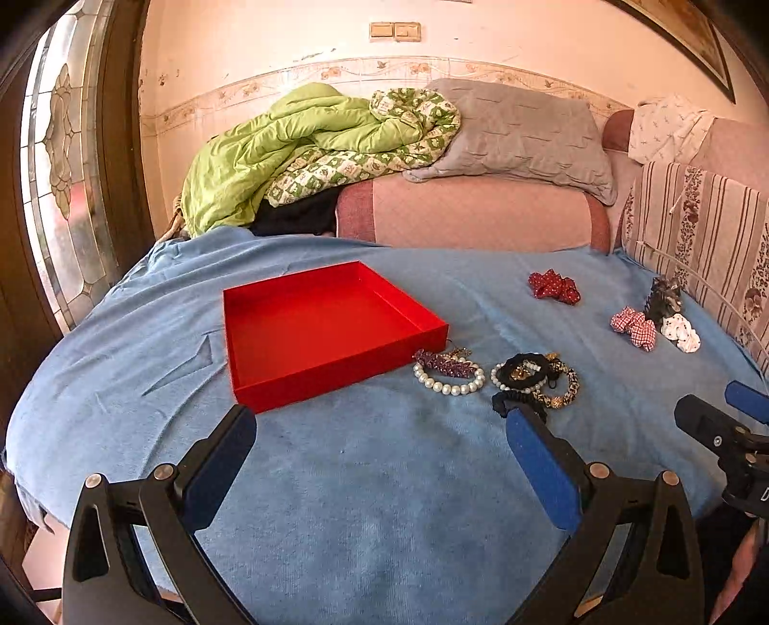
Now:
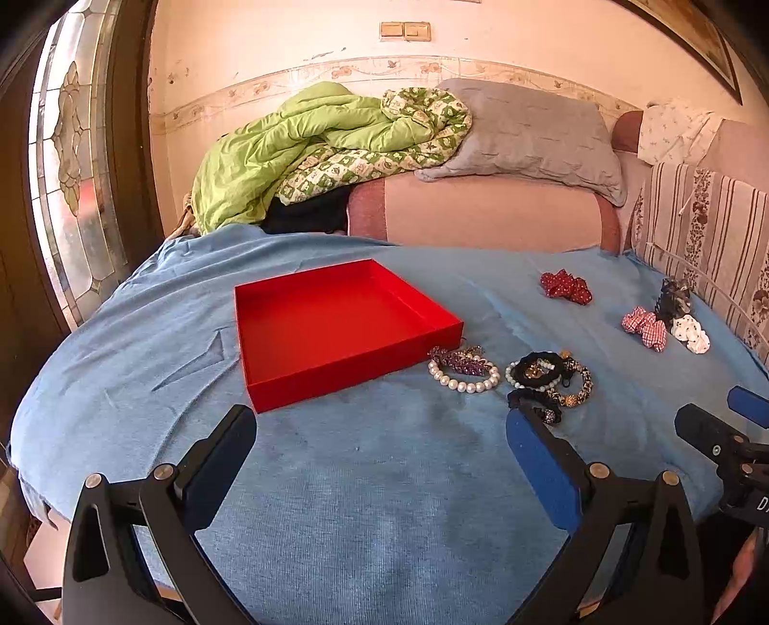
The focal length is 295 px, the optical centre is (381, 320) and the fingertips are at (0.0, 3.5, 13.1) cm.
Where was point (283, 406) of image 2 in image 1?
[271, 410]
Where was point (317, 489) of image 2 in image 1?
[303, 491]
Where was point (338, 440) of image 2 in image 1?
[324, 442]
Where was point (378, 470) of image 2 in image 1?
[362, 473]
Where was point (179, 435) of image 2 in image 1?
[169, 439]
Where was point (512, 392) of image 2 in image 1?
[496, 394]
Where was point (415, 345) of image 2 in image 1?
[402, 348]
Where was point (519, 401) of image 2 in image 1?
[504, 403]
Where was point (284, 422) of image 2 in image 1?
[271, 425]
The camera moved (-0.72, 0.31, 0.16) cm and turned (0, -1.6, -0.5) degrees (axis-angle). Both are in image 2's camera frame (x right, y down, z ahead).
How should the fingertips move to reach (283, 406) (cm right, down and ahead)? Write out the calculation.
Same point in image 1: (271, 410)
Lens distortion: small
Corrected for the turn = (271, 410) rotated by (0, 1.6, 0.5) degrees = (280, 408)
Parallax in x = 280 - 283 = -3 px, too small to triangulate
Estimated depth ≈ 25.9 cm
Right of the camera ≈ -9.2 cm
Down from the camera ≈ 8.1 cm
Offset = (right, down, depth) - fingertips = (-9.2, 8.1, 25.9) - (0.0, 3.5, 13.1) = (-9.2, 4.6, 12.8) cm
Between the fingers? no
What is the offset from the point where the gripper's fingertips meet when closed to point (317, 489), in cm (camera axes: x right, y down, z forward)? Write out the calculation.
Same point in image 1: (303, 491)
Lens distortion: too large to triangulate
Estimated depth ≈ 18.6 cm
Right of the camera ≈ -4.6 cm
Down from the camera ≈ 12.3 cm
Offset = (right, down, depth) - fingertips = (-4.6, 12.3, 18.6) - (0.0, 3.5, 13.1) = (-4.6, 8.8, 5.5) cm
Between the fingers? no
